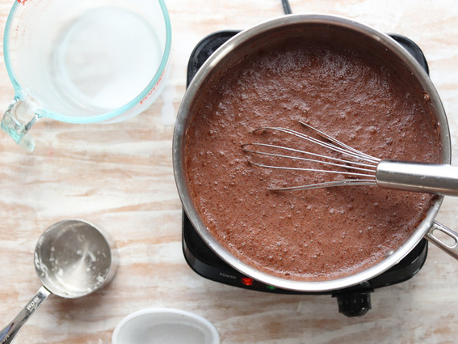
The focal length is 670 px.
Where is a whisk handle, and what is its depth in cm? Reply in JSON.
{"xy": [443, 179], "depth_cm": 46.6}
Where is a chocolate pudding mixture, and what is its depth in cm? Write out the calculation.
Location: (321, 211)
Edge pixels: (203, 218), (423, 95)
Size in the image = √((423 - 203)² + (218 - 95)²) = 252 px
Actual size ≈ 20.4 cm
Distance from the camera = focal length · actual size / size in the image = 670 · 20.4 / 252 = 54.2 cm
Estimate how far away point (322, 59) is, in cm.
55.0
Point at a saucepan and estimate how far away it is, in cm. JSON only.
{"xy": [428, 228], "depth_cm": 50.9}
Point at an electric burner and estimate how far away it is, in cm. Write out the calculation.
Location: (236, 278)
Edge pixels: (187, 64), (355, 314)
Size in the image = √((355 - 187)² + (314 - 64)²) = 301 px
Actual size ≈ 25.2 cm
Distance from the camera = focal length · actual size / size in the image = 670 · 25.2 / 301 = 56.1 cm
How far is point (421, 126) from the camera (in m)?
0.543
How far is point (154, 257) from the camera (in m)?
0.625
